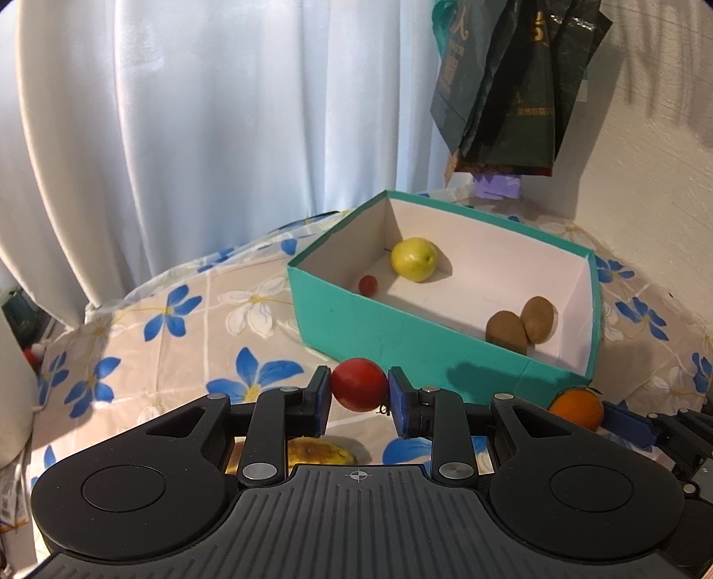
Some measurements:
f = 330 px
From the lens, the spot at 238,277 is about 48.6 cm away.
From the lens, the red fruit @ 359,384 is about 13.6 cm away.
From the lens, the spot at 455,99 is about 43.0 cm away.
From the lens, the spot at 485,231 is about 40.2 cm away.
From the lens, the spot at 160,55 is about 31.9 cm away.
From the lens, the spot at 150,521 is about 4.0 cm away.
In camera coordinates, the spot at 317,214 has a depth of 65.1 cm.
